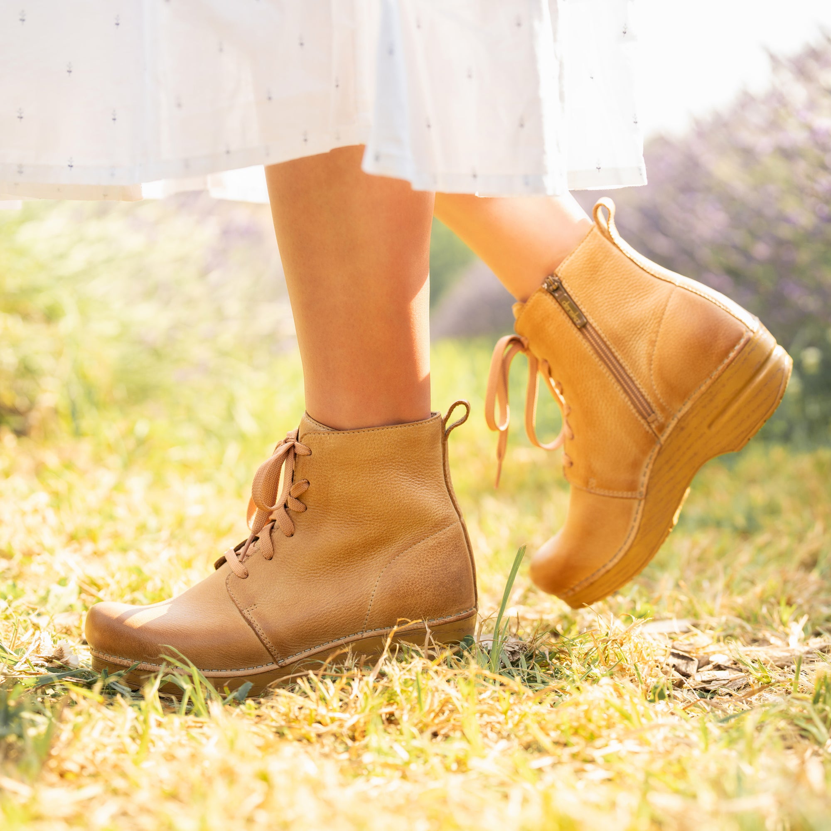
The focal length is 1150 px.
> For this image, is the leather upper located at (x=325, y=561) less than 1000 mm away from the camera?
yes
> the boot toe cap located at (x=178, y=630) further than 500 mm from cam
yes
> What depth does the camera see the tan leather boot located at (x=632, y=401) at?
approximately 874 mm
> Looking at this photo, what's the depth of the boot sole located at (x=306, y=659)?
approximately 785 mm
